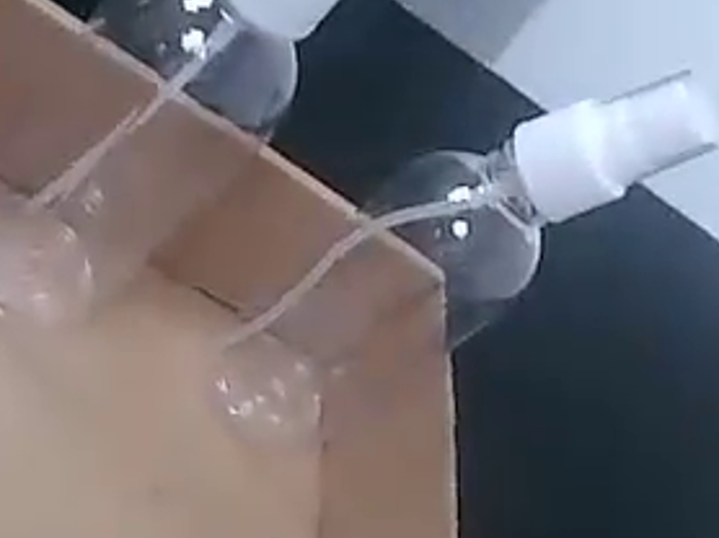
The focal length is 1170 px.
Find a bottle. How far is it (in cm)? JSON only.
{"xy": [215, 24], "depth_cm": 23.5}
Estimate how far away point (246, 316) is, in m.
0.336
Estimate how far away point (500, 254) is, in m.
0.281
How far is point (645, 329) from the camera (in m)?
0.527
